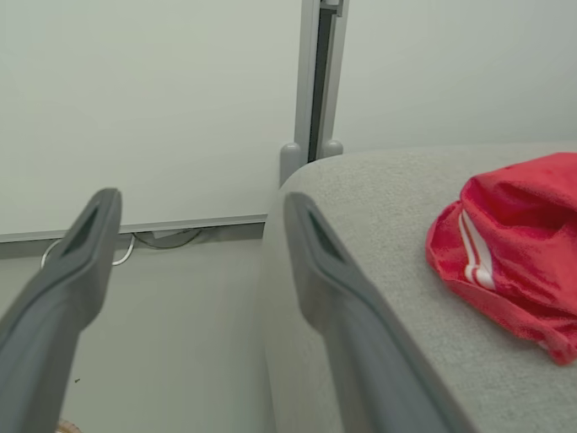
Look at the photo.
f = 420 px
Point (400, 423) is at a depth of 6.1 centimetres.
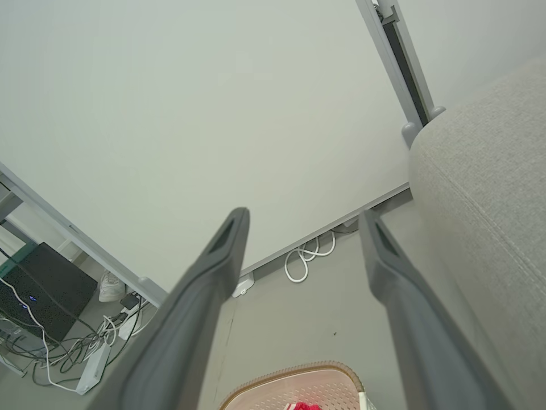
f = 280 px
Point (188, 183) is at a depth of 79.0 centimetres.
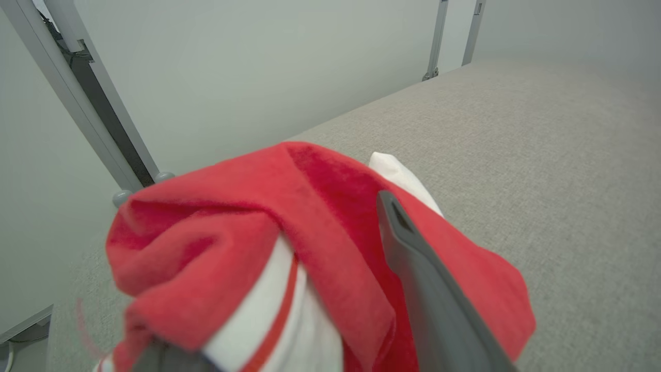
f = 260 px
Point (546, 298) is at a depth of 15.9 centimetres.
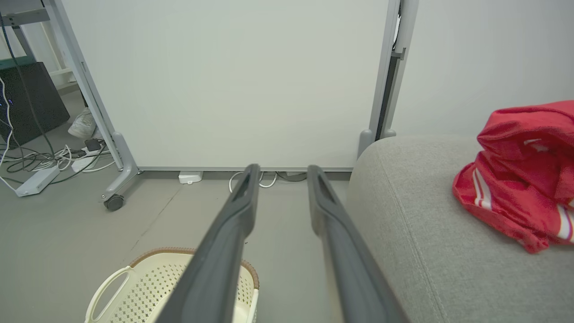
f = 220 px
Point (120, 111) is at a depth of 79.0 centimetres.
